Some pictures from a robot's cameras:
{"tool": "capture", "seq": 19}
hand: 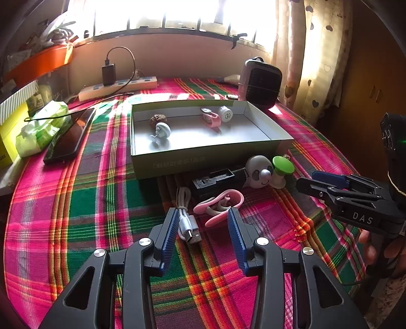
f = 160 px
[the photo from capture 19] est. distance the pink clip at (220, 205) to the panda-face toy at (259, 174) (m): 0.065
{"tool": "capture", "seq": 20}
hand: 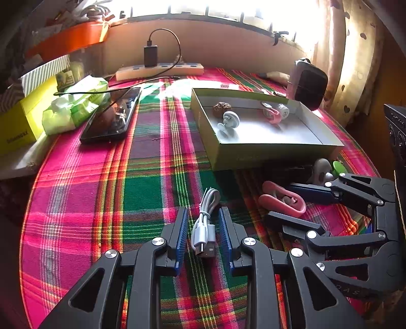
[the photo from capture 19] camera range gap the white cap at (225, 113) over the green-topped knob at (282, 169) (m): 0.103
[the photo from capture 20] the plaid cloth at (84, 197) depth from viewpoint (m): 0.122
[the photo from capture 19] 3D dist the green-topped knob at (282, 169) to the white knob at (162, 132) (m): 0.169
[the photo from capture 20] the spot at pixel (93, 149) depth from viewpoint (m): 0.164
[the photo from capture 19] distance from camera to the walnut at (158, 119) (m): 0.225
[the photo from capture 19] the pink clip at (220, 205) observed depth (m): 0.148
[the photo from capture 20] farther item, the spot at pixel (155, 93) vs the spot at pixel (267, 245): spot at pixel (155, 93)
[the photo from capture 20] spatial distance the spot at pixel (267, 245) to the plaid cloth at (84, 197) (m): 0.179
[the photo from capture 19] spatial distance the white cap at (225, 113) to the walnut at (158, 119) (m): 0.125
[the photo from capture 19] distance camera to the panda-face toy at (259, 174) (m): 0.178
